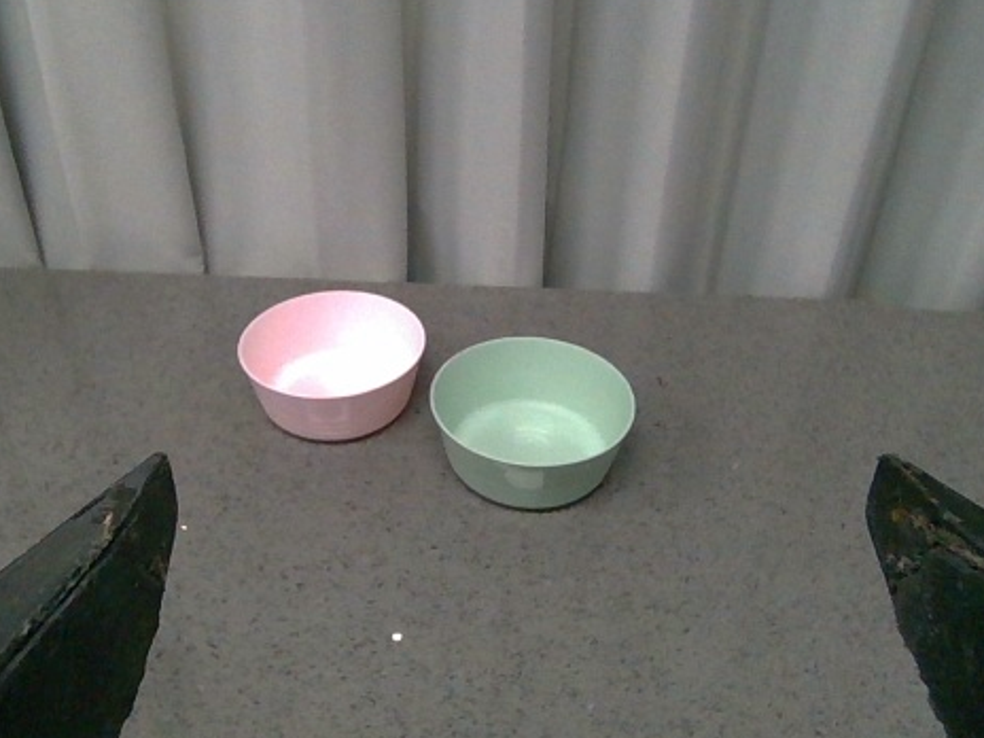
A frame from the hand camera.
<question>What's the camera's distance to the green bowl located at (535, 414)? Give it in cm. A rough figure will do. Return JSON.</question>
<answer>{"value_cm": 54}</answer>
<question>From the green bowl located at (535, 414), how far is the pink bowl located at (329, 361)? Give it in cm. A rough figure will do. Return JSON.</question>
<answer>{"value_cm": 15}</answer>
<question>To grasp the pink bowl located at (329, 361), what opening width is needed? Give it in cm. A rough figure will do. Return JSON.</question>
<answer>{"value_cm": 11}</answer>
